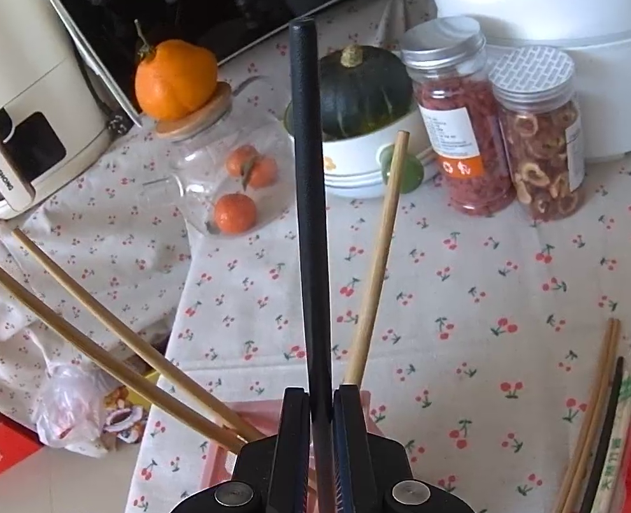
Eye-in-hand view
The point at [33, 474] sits 795 mm from the camera.
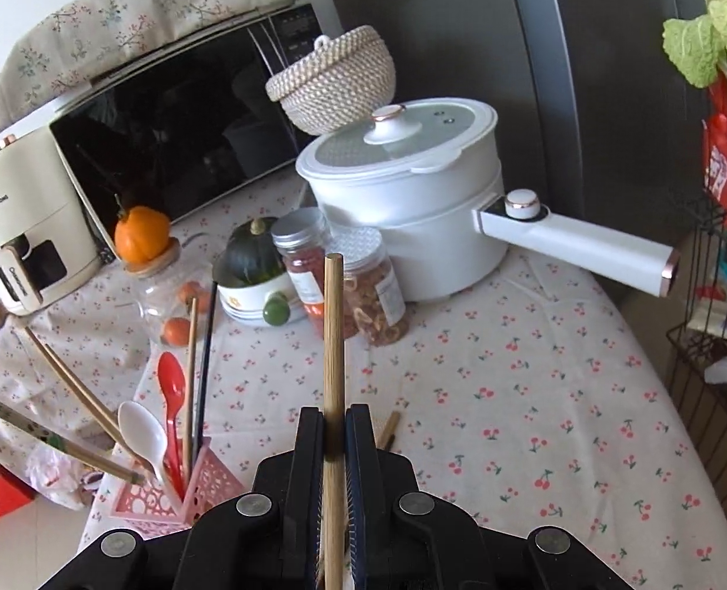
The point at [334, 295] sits 136 mm from the camera.
